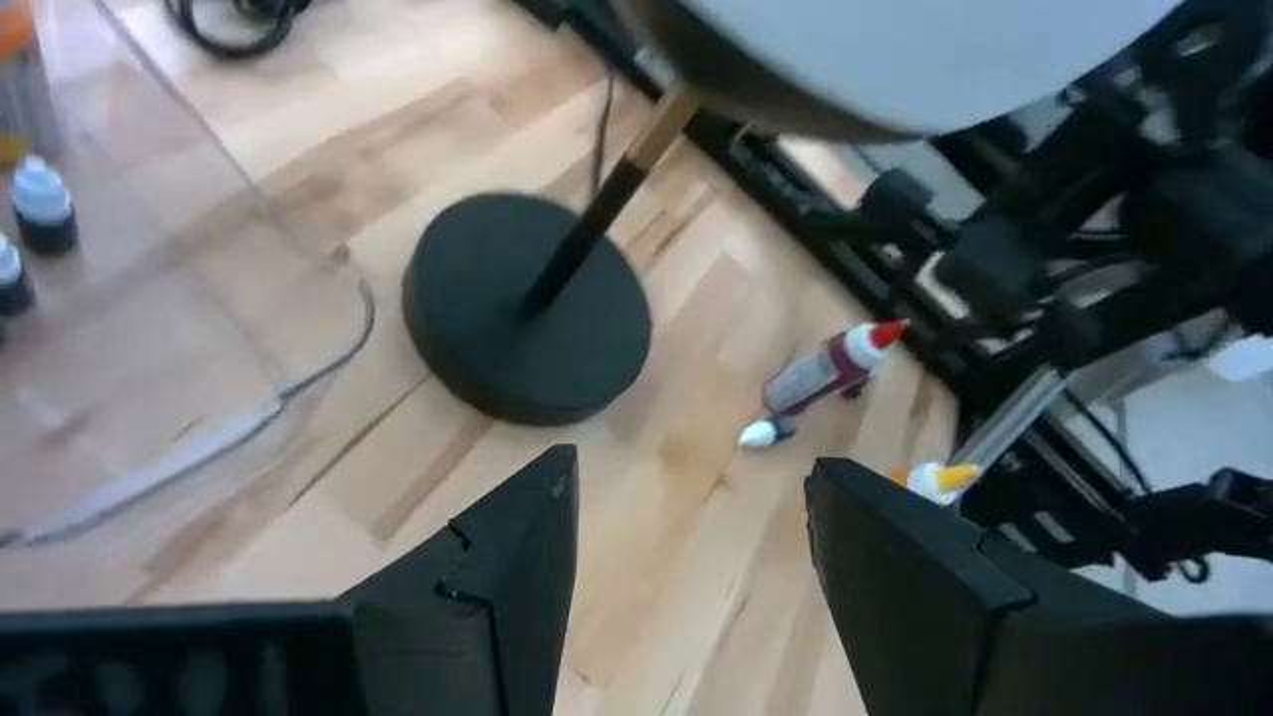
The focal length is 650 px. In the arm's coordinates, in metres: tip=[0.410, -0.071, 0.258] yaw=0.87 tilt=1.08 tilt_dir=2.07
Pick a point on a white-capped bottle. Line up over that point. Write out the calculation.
White-capped bottle: at (42, 195)
Spot straight below the gripper: (347, 680)
Offset right in the image: about -0.169 m
Offset up in the image: about 0.157 m
Image right, in the arm's axes = (cos(yaw), sin(yaw)) = (cos(0.87), sin(0.87)) = (0.645, 0.764)
Image up, in the arm's axes = (-sin(yaw), cos(yaw)) = (-0.764, 0.645)
Move = offset right * image right + offset up * image up = -0.169 * (0.645, 0.764) + 0.157 * (-0.764, 0.645) = (-0.229, -0.028) m
Goal = tip + move = (0.410, -0.071) + (-0.229, -0.028) = (0.181, -0.099) m
Length of the move = sqrt((-0.229)^2 + (-0.028)^2) = 0.231 m
Lined up before moving (within 0.02 m)? 0.231 >= 0.02, so no
